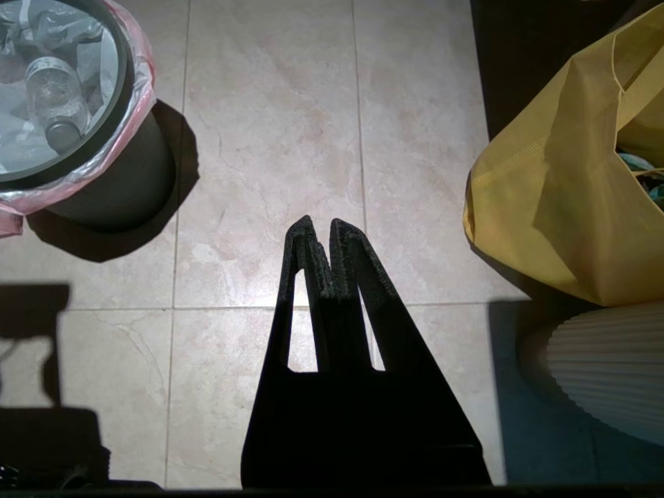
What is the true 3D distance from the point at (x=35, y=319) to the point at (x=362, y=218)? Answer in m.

~0.546 m.

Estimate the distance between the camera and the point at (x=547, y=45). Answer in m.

~0.793 m.

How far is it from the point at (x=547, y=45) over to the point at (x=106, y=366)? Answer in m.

~0.897 m.

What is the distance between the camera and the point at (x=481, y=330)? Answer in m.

~0.695 m.

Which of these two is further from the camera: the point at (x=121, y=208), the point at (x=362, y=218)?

The point at (x=362, y=218).

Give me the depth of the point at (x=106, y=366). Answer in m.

~0.654 m.

